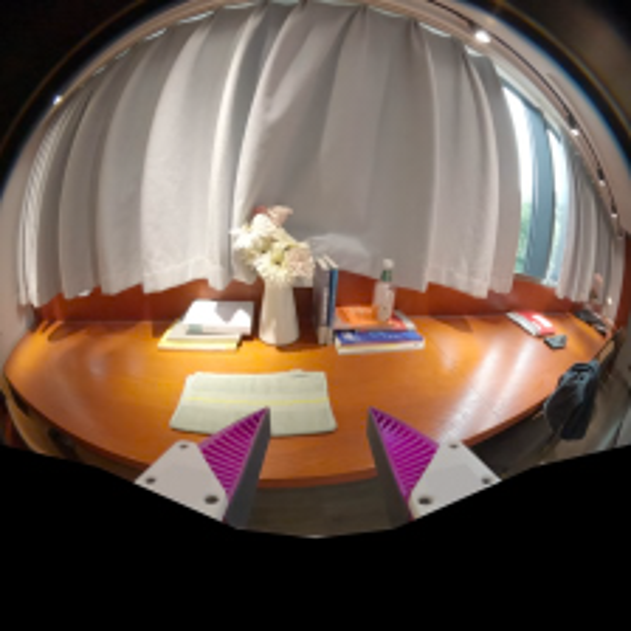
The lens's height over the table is 16.3 in.
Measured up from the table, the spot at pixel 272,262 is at 10.4 in.
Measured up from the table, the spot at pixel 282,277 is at 9.2 in.
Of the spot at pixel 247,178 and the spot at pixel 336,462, the spot at pixel 247,178 is higher.
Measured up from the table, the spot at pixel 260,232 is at 13.3 in.
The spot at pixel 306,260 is 10.6 in above the table.
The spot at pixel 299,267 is 10.0 in above the table.
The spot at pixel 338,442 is 0.0 in above the table.
